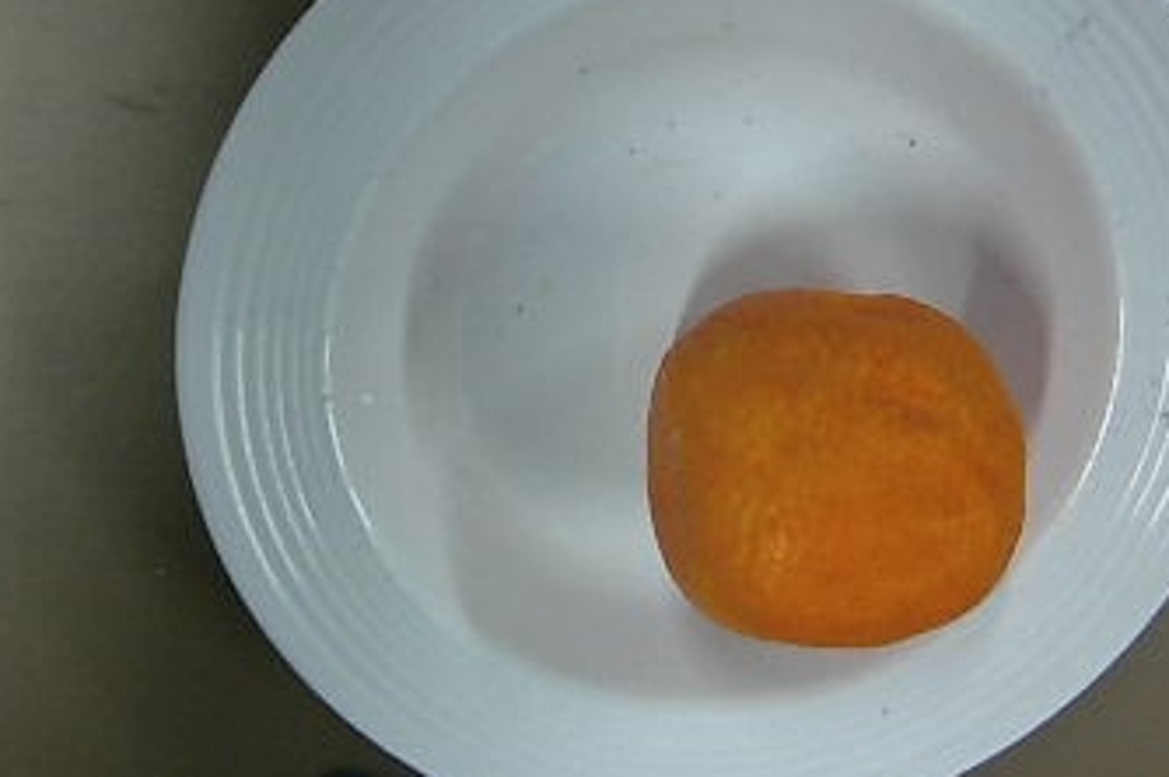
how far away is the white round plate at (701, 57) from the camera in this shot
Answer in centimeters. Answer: 34.7
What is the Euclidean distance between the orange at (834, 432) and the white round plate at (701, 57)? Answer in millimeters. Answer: 84
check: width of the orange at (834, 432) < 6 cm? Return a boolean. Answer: false
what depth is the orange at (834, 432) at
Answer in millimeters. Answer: 329
